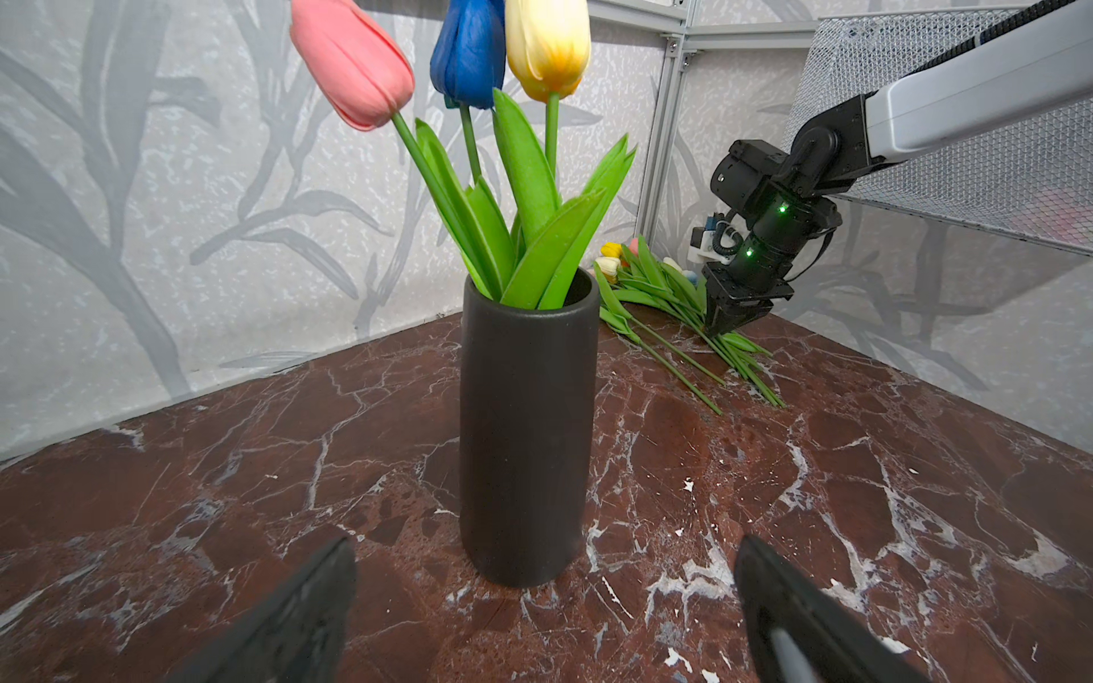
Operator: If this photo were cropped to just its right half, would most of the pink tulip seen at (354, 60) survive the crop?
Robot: No
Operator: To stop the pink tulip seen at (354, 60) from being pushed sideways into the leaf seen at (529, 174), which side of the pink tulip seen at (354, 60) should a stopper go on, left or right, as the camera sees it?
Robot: Right
